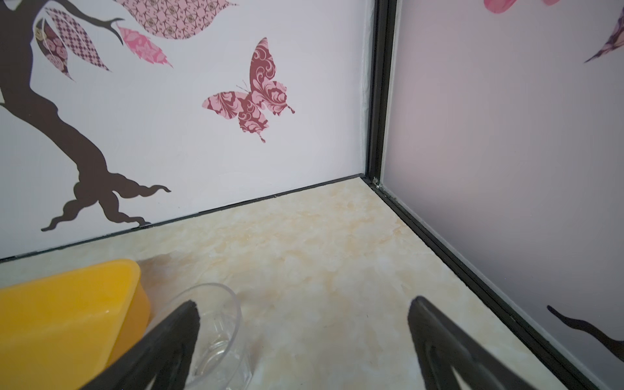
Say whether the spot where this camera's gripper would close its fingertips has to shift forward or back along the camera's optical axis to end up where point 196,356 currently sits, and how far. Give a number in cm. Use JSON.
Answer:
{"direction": "forward", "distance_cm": 15.3}

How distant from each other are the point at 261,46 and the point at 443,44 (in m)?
0.311

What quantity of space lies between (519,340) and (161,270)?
474mm

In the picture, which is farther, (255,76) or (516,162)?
(255,76)

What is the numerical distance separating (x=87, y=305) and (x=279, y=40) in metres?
0.497

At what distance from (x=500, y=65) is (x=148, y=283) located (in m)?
0.555

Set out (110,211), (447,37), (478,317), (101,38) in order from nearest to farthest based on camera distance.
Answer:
(478,317) < (447,37) < (101,38) < (110,211)

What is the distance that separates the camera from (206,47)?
0.399 metres

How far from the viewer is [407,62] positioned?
408 millimetres

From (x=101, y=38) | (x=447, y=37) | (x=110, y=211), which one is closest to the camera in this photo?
(x=447, y=37)

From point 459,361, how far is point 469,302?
0.262 metres

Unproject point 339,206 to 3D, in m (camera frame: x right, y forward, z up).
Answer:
(0.072, 0.448, -0.040)

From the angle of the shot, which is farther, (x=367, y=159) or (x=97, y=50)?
(x=367, y=159)

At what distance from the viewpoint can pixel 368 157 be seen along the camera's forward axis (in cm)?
56.9

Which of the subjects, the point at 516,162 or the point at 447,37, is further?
the point at 447,37

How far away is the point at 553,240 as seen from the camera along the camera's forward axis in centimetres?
24.5

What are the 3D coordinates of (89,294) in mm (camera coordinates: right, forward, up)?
(-281, 286, -134)

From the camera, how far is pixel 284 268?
0.335 m

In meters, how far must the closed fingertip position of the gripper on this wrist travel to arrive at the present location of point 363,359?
0.192

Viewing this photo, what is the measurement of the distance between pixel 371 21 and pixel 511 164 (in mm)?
357

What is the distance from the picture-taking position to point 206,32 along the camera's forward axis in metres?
0.390

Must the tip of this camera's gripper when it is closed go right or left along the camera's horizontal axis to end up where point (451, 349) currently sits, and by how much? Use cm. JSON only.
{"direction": "right", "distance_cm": 4.8}

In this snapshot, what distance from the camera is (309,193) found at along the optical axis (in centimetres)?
49.8

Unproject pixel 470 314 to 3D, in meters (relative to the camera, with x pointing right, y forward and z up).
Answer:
(0.193, 0.252, -0.139)

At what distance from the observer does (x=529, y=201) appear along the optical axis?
259 mm

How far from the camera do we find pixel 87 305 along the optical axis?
29.1 centimetres

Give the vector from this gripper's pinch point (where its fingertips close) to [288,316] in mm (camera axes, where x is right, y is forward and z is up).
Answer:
(-18, 180, -103)
